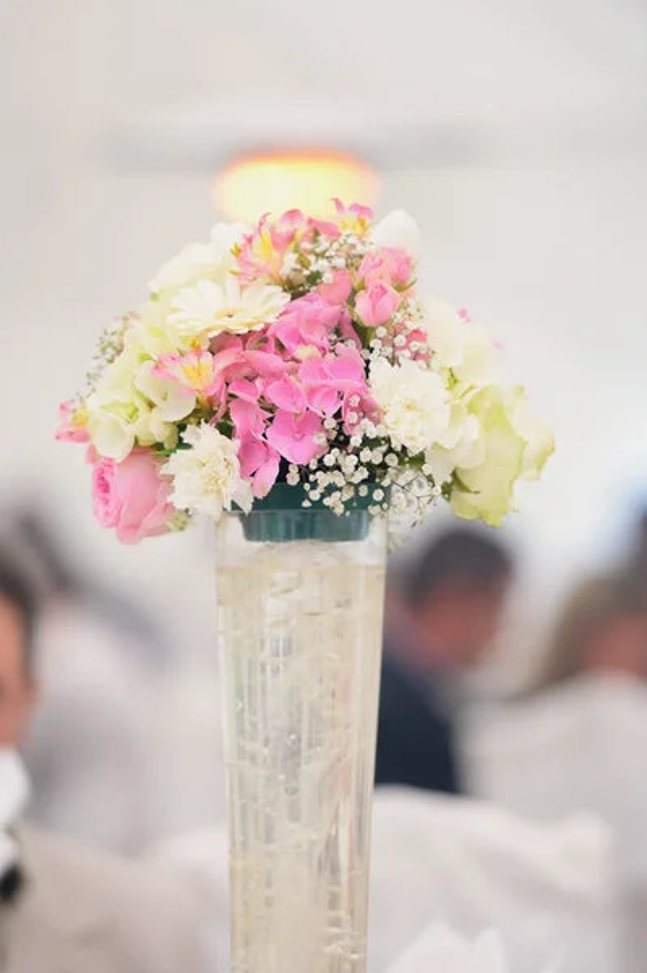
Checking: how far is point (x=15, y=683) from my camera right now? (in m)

The camera is 2.982m from point (x=15, y=683).

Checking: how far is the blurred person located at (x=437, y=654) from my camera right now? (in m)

The camera is 3.000m from the blurred person located at (x=437, y=654).

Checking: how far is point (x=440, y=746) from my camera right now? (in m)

The camera is 2.971m from point (x=440, y=746).

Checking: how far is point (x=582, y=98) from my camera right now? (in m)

The camera is 3.128m from point (x=582, y=98).

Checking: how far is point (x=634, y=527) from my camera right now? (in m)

The camera is 3.022m from point (x=634, y=527).

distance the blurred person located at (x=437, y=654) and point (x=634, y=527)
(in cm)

About 42.9cm, straight-line.

